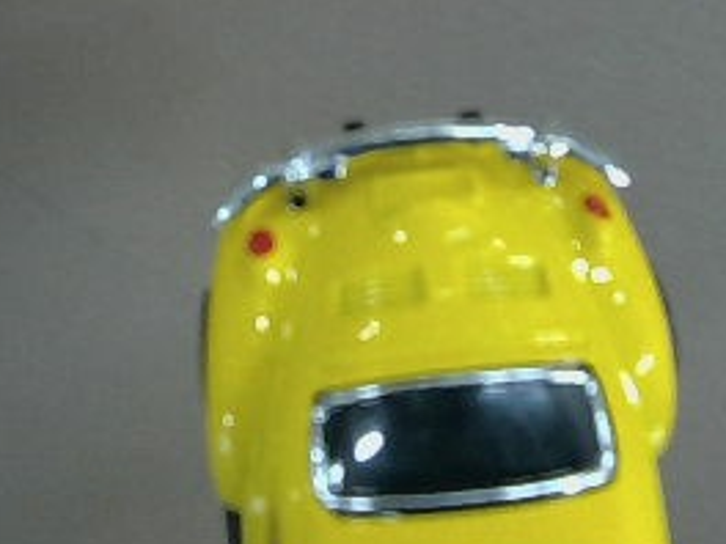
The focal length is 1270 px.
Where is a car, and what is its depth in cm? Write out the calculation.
Position in the image: (441, 344)
Edges: (208, 442), (670, 435)
Size in pixels = √((670 − 208)² + (442 − 435)²) = 462 px
Actual size ≈ 4.1 cm
Distance from the camera = focal length × actual size ÷ size in pixels = 1270 × 4.1 ÷ 462 = 11.3 cm
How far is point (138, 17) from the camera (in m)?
0.24
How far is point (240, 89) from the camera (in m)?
0.24
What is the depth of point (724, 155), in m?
0.26
